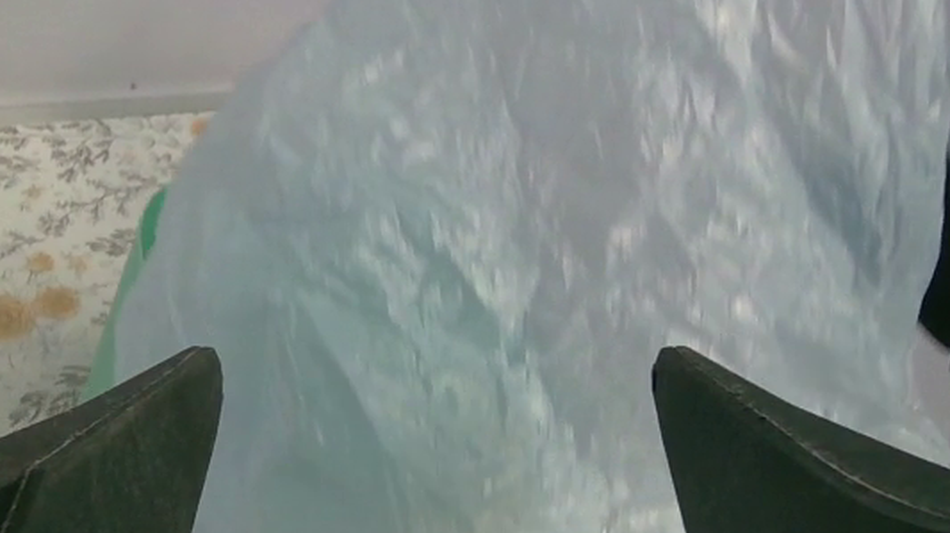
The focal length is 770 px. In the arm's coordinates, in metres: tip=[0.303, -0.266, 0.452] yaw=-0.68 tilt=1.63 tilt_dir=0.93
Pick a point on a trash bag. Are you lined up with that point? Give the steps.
Trash bag: at (583, 155)
Going straight down, the gripper lands: below the image
Offset right in the image ≈ 0.032 m
Offset up in the image ≈ 0.064 m
Image right, in the arm's axes = (cos(yaw), sin(yaw)) = (cos(-0.68), sin(-0.68)) = (0.778, -0.629)
Image up, in the arm's axes = (-sin(yaw), cos(yaw)) = (0.629, 0.778)
Move = offset right × image right + offset up × image up = 0.032 × (0.778, -0.629) + 0.064 × (0.629, 0.778) = (0.065, 0.030) m
Target = tip + move = (0.303, -0.266) + (0.065, 0.030) = (0.368, -0.236) m
Distance to move = √(0.065² + 0.030²) = 0.072 m
Lined up (within 0.02 m)? 0.072 ≥ 0.02, so no
